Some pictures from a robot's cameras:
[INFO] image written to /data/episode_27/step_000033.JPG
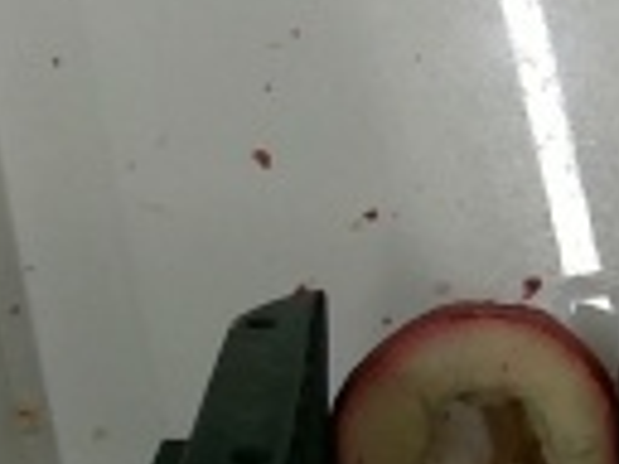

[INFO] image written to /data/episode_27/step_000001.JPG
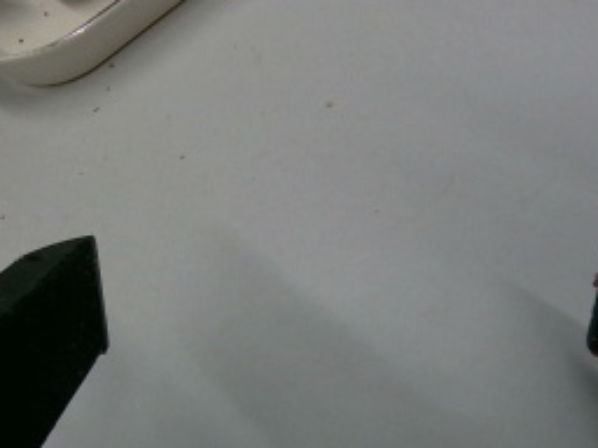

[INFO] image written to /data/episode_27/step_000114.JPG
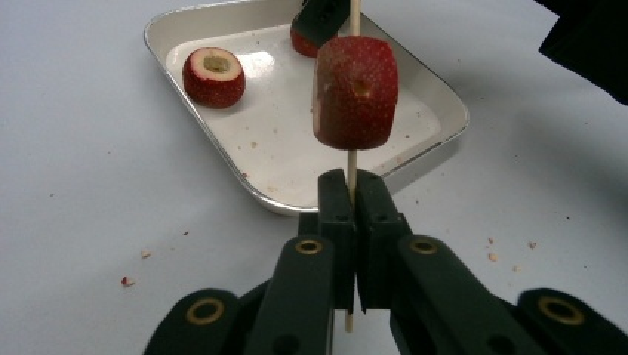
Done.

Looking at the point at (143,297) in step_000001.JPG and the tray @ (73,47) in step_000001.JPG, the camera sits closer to the point at (143,297) in step_000001.JPG.
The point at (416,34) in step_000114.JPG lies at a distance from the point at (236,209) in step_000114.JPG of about 23.0 centimetres.
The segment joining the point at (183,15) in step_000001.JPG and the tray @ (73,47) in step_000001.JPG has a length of 4.3 centimetres.
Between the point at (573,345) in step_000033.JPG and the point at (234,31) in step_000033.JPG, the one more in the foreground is the point at (573,345) in step_000033.JPG.
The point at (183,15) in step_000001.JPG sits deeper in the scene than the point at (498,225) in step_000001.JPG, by 6.4 centimetres.
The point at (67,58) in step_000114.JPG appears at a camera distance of 16.9 centimetres.
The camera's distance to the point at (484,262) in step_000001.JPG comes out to 11.8 centimetres.
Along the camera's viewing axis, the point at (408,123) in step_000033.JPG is 12.1 centimetres out.
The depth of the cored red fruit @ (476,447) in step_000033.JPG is 8.6 centimetres.
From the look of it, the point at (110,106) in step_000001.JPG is 16.7 centimetres from the camera.
